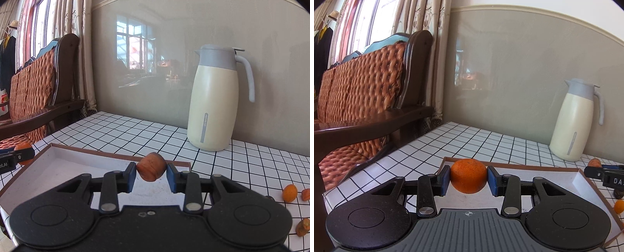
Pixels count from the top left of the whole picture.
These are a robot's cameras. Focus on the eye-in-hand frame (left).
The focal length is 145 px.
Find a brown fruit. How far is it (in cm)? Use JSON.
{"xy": [152, 169], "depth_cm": 13.1}
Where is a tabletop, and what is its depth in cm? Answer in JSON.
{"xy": [242, 165], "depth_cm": 30.7}
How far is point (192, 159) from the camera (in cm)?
33.9
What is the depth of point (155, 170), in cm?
13.1
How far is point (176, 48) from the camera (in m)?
0.43
